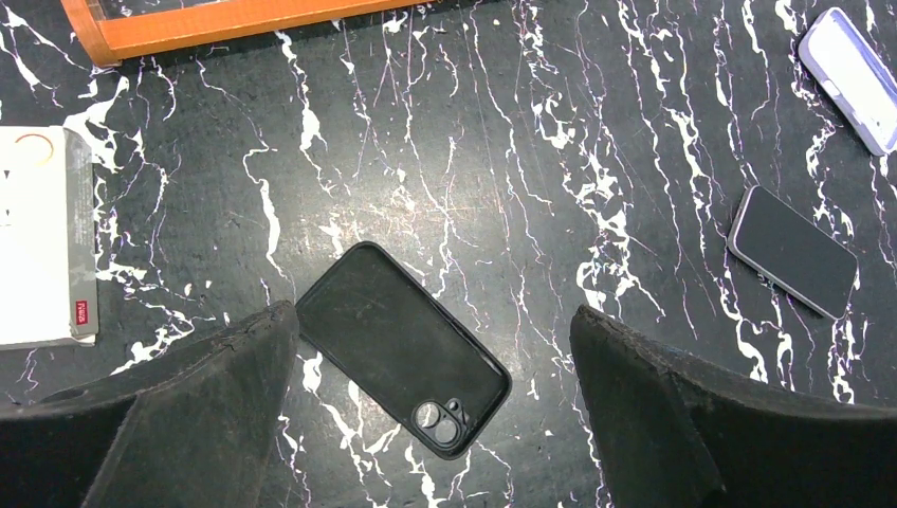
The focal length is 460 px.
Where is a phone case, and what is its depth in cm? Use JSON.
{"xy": [402, 345], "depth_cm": 30.9}
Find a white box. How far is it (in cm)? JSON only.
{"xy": [43, 248], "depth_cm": 22.8}
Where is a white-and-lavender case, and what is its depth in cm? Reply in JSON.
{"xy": [850, 61], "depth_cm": 46.9}
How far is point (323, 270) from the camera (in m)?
0.301
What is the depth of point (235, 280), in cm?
28.4
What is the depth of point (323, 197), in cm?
30.4
